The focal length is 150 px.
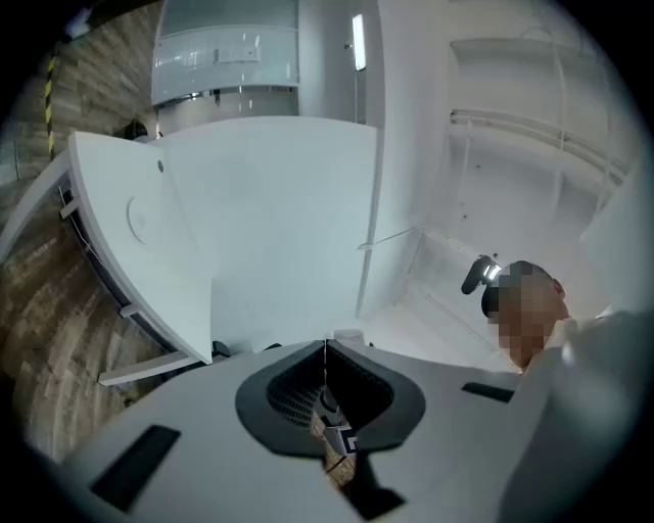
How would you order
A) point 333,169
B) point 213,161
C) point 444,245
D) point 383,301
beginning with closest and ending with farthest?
1. point 213,161
2. point 333,169
3. point 444,245
4. point 383,301

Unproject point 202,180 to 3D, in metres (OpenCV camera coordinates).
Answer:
(-0.701, -0.460, 0.672)

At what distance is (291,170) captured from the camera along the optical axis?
881 millimetres

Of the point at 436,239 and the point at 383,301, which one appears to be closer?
the point at 436,239

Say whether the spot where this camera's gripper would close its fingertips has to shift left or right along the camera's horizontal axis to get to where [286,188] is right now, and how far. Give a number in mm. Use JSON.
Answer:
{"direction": "left", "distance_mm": 271}

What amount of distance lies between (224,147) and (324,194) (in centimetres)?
70.6

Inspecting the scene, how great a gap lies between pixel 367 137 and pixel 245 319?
6.049 ft

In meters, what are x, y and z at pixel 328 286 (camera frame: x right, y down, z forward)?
(0.012, 0.256, 1.566)

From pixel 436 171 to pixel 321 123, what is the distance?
1441mm

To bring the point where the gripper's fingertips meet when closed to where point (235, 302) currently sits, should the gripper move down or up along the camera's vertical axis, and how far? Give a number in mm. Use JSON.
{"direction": "down", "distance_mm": 290}

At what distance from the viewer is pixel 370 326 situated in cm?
229.1

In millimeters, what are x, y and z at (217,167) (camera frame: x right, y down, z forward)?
(-616, -531, 676)

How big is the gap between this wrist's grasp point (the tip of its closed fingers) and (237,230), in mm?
1025

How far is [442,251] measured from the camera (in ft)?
6.02

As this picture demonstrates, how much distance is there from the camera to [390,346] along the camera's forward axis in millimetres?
2042

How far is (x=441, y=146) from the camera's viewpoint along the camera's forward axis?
126.1 centimetres

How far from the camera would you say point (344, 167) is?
102.2 centimetres

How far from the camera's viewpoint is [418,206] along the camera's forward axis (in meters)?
1.55

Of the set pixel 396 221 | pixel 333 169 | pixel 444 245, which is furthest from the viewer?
pixel 444 245

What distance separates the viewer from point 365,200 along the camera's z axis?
125.0cm

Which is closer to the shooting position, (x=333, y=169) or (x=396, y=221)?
(x=333, y=169)

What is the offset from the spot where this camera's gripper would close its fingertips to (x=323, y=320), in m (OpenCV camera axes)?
(-0.056, 0.669, 1.720)

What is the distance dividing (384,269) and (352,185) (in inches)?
42.88

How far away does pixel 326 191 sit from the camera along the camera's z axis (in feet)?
3.48

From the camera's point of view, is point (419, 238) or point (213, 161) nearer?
point (213, 161)

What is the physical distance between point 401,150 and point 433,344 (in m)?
2.68

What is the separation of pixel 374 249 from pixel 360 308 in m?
0.92
